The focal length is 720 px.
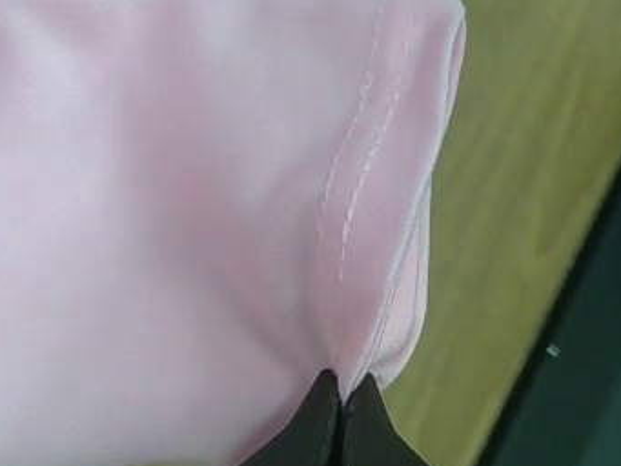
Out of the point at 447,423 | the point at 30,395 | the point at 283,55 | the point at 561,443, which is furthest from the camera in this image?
the point at 561,443

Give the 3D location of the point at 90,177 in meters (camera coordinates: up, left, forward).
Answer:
(0.014, 0.058, 0.199)

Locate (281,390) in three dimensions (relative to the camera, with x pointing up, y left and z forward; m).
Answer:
(-0.042, 0.008, 0.190)

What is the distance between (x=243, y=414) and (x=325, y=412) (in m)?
0.080

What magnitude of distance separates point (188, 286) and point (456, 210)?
117 millimetres

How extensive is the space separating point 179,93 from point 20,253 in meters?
0.060

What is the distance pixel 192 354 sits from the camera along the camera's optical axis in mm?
195

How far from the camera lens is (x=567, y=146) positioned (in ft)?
0.988

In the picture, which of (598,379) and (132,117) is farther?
(598,379)

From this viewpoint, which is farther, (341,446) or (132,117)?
(132,117)

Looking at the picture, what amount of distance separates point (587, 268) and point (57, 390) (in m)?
0.216

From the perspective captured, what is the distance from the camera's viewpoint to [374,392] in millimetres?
129

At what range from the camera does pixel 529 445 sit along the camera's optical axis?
27.1 centimetres

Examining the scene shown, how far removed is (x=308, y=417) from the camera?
114 millimetres

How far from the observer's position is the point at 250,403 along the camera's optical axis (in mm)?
192

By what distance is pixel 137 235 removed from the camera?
199 mm

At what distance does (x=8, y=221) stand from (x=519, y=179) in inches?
7.47

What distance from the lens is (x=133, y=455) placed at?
0.639ft

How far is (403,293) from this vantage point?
151 mm

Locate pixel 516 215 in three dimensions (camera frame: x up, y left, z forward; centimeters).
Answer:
(0.7, -8.3, 28.3)

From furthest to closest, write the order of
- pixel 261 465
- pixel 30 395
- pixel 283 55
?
pixel 283 55, pixel 30 395, pixel 261 465

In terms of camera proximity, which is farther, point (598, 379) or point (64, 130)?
point (598, 379)

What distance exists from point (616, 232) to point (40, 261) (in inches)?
9.28
